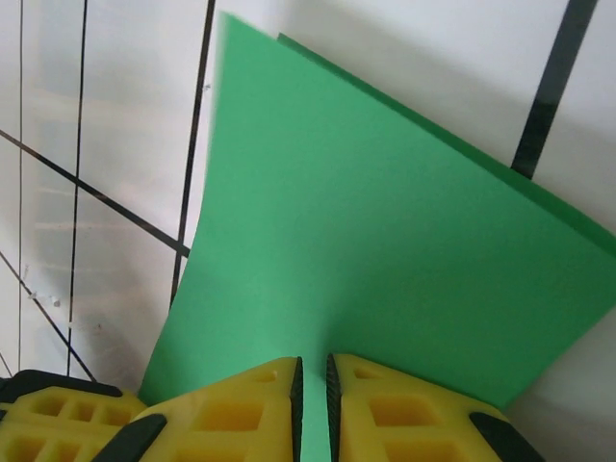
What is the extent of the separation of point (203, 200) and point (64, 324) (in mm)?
166

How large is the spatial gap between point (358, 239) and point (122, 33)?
0.460ft

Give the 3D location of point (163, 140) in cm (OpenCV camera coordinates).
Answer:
(-5.4, -3.5, 14.0)

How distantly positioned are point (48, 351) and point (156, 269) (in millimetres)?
164

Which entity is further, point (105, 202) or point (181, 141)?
point (105, 202)

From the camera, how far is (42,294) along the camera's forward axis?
0.818ft

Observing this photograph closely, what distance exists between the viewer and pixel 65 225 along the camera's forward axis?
0.697 feet

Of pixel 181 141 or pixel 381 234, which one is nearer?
pixel 381 234

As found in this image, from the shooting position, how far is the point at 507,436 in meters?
0.06

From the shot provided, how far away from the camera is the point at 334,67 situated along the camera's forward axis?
0.09 meters

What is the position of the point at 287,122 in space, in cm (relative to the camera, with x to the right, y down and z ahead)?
(-0.5, -2.8, 9.4)

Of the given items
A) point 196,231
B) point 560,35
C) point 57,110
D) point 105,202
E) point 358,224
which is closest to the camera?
point 560,35

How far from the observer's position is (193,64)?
125 mm

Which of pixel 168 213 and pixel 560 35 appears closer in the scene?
pixel 560 35

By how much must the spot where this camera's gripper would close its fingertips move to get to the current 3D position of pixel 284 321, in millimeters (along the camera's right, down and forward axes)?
(-8, -11, 10)

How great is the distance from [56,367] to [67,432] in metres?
0.14

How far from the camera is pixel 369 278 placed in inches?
3.25

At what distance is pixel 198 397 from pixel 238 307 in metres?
0.05

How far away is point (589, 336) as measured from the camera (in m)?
0.06

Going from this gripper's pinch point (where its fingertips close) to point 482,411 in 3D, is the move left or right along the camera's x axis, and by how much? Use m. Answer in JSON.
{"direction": "right", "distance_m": 0.027}

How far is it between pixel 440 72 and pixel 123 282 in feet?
0.51

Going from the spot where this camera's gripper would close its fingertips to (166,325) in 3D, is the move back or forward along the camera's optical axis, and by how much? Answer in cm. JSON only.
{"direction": "forward", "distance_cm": 5.3}

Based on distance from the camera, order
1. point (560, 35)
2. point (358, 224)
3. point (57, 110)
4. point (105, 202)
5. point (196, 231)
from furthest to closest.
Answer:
point (57, 110) → point (105, 202) → point (196, 231) → point (358, 224) → point (560, 35)

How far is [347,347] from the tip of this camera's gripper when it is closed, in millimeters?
11

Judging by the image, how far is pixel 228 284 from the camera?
0.12 m

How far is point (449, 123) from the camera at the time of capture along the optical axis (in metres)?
0.07

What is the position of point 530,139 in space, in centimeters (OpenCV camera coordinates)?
(3.9, -1.7, 6.5)
